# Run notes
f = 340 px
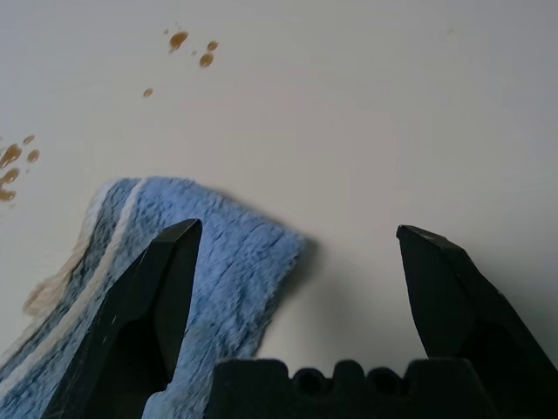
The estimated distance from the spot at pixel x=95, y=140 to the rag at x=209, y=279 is 17.2 centimeters.
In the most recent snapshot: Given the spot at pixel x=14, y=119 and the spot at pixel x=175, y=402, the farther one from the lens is the spot at pixel x=14, y=119.
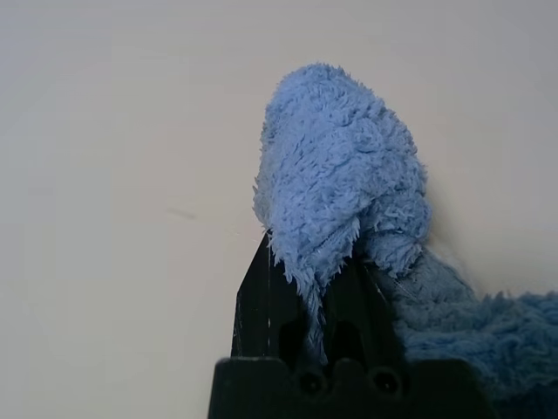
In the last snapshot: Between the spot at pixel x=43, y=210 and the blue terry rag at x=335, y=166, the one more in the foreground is the blue terry rag at x=335, y=166.
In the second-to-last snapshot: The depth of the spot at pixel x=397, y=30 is 23.1 centimeters.
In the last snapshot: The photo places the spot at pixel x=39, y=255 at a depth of 18.6 centimeters.
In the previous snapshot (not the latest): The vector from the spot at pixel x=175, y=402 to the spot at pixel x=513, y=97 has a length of 23.8 centimeters.
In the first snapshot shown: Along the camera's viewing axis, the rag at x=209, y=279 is 17.1 centimeters out.
